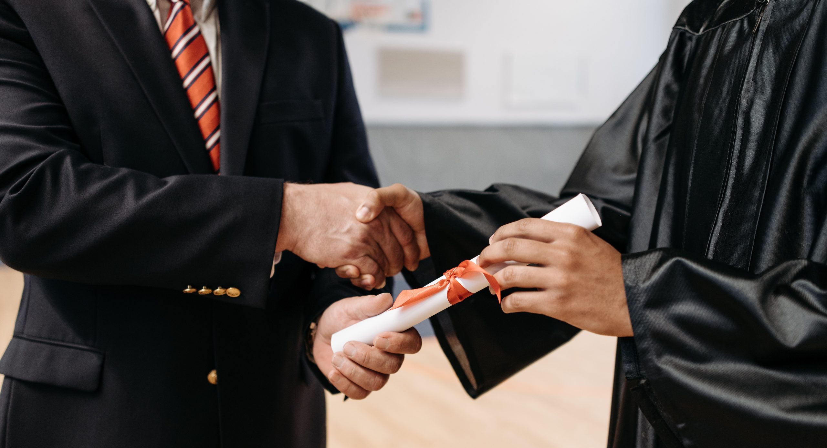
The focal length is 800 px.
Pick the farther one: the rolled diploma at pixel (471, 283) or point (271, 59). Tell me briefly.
It would be point (271, 59).
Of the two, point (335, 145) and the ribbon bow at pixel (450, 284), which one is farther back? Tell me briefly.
Point (335, 145) is the more distant one.
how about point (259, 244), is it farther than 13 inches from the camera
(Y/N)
Y
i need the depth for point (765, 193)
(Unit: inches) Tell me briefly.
28.6 inches.
